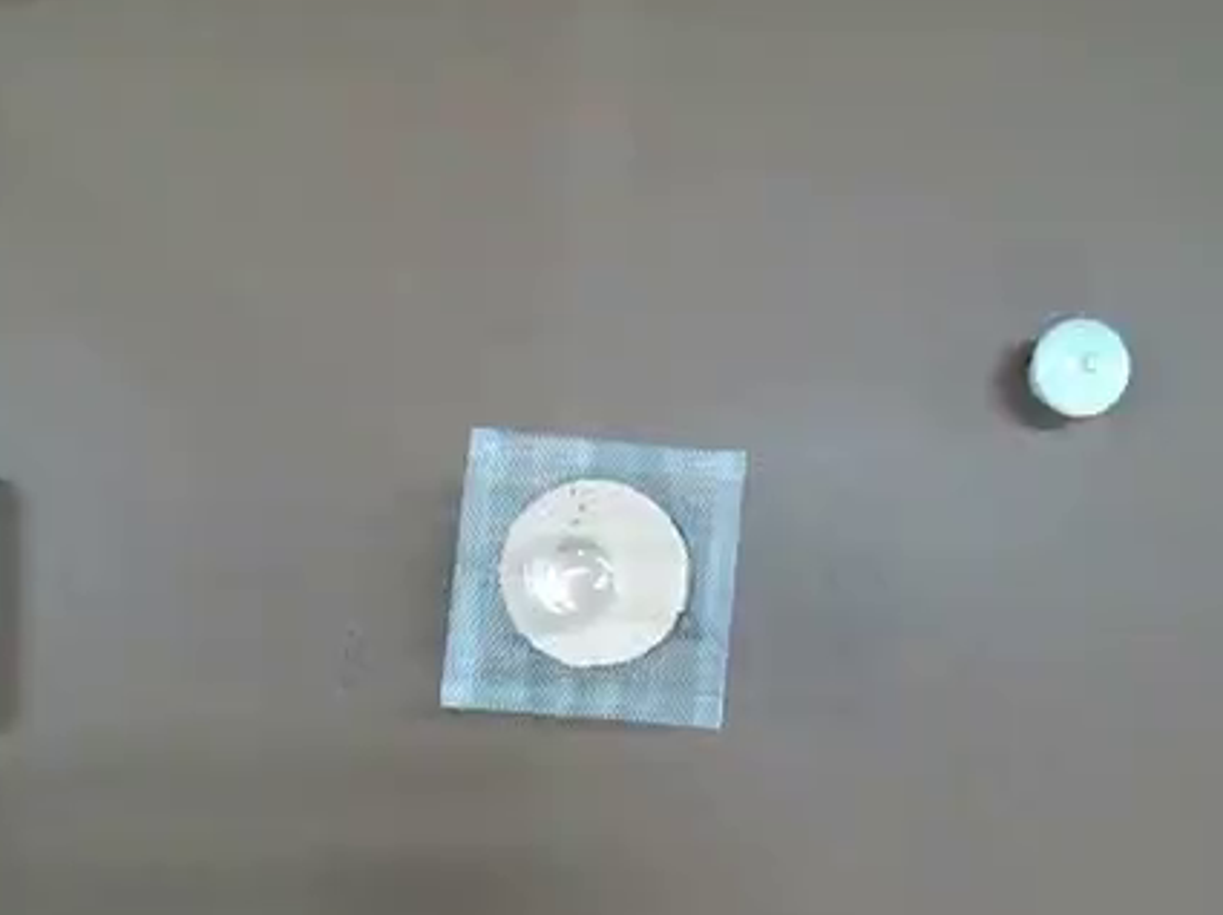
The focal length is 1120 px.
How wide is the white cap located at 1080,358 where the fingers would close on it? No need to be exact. Approximately 5cm
